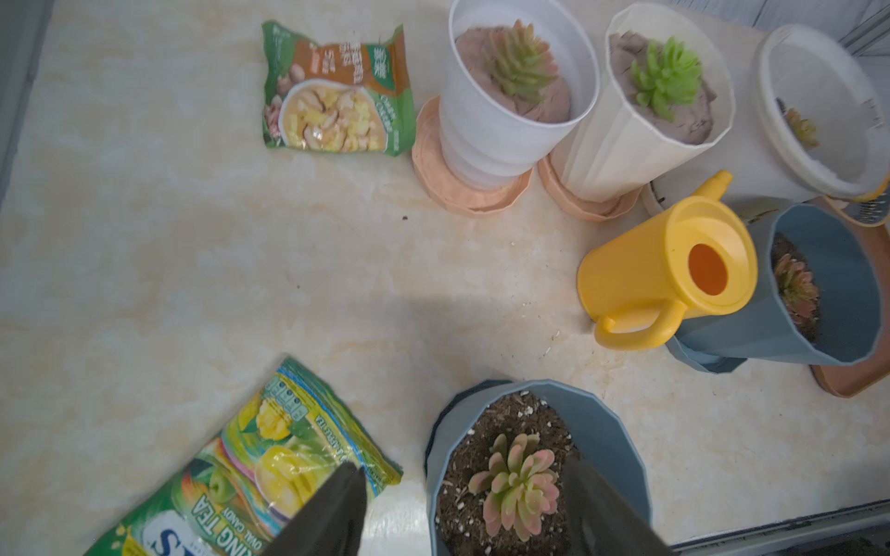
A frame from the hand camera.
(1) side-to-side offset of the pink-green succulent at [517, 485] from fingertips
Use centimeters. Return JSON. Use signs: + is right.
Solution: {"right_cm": 4.2}
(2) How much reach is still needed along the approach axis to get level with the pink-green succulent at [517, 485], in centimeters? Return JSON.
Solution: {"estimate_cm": 7.3}
